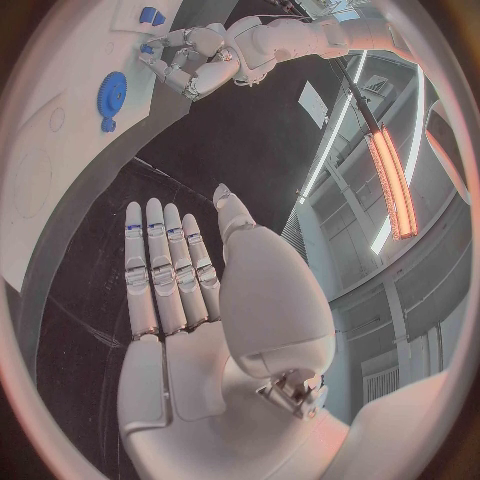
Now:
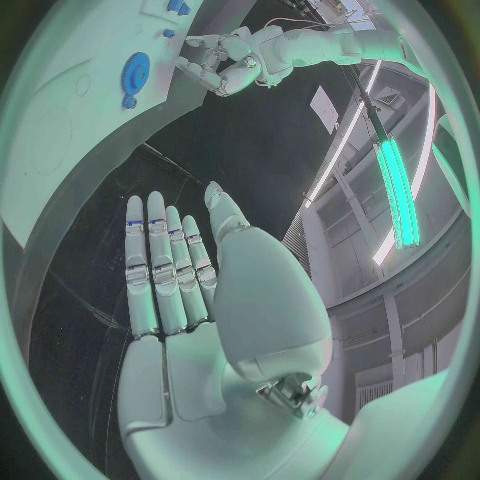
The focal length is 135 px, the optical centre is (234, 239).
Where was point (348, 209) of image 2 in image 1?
[343, 201]
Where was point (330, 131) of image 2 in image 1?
[320, 125]
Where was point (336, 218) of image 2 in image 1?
[331, 211]
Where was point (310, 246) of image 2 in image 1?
[307, 242]
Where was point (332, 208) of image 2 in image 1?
[327, 201]
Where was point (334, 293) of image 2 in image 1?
[334, 286]
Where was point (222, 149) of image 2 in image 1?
[212, 155]
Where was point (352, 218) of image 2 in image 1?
[347, 209]
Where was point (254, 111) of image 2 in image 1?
[242, 113]
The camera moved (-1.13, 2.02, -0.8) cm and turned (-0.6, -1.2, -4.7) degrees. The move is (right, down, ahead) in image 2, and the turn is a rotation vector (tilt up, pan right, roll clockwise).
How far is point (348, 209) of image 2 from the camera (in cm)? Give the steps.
In image 1: (343, 201)
Lens distortion: too large to triangulate
Depth by eye ~ 218.5 cm
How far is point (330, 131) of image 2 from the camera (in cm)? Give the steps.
In image 1: (320, 125)
Lens distortion: too large to triangulate
Depth by eye ~ 82.3 cm
